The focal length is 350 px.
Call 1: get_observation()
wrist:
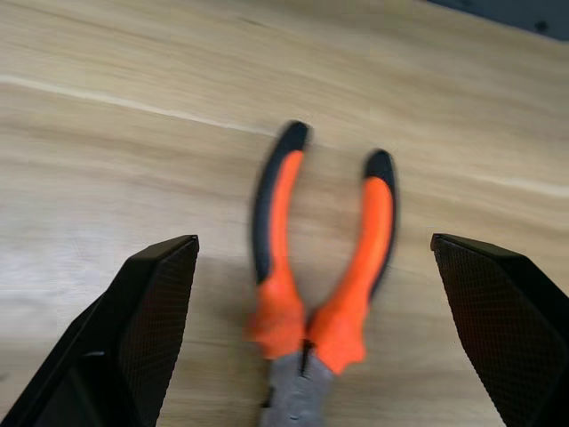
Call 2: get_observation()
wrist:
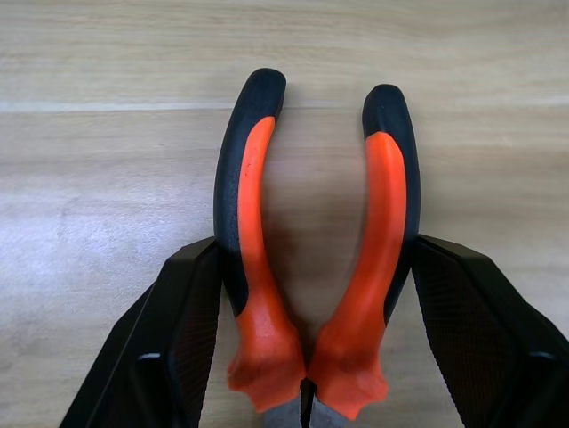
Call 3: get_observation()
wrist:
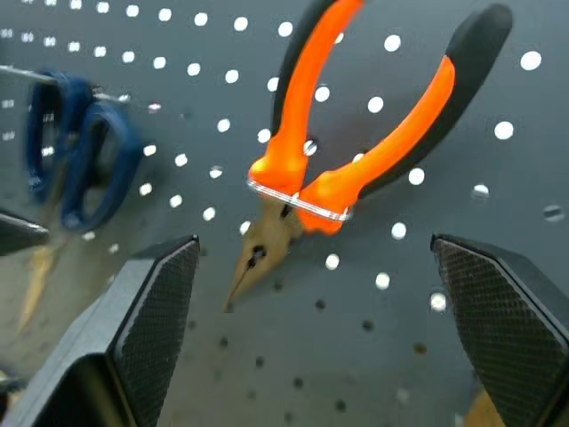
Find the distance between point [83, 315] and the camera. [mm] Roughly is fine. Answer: Approx. 64 mm
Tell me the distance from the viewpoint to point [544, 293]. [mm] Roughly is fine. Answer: Approx. 67 mm
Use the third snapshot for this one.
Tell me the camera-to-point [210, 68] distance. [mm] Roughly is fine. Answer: Approx. 177 mm
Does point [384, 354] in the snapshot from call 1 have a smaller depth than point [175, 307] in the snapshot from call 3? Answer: Nope
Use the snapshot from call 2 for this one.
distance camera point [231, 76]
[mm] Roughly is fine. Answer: Approx. 120 mm
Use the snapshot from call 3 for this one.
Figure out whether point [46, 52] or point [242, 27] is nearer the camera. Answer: Point [242, 27]
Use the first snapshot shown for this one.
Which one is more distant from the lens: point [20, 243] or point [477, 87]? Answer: Point [477, 87]
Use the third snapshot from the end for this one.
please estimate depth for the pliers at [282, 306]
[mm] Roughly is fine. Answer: Approx. 133 mm
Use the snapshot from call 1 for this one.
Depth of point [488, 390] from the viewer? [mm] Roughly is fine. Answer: Approx. 77 mm
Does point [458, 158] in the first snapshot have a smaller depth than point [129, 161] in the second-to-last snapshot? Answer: Nope
